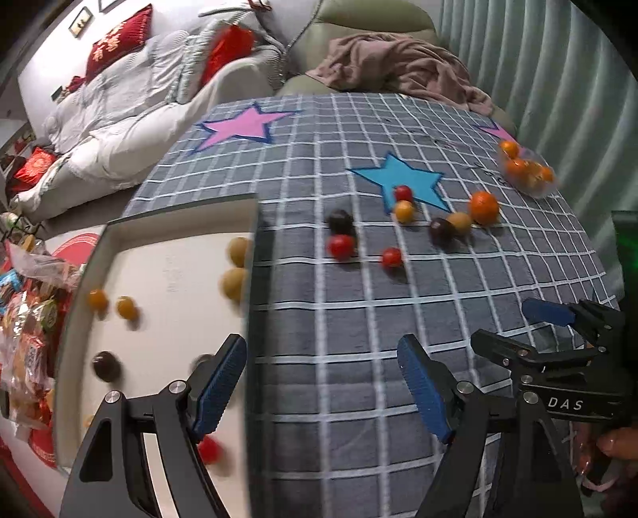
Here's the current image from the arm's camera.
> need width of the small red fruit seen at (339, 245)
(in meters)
0.023 meters
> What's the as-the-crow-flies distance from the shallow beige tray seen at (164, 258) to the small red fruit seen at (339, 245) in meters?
0.179 meters
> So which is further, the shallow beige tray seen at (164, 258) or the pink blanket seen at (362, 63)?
the pink blanket
